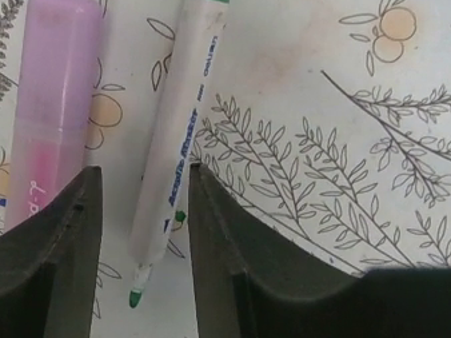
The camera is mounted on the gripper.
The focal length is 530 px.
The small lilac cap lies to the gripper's left.
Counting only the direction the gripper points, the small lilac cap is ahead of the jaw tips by 0.030m.
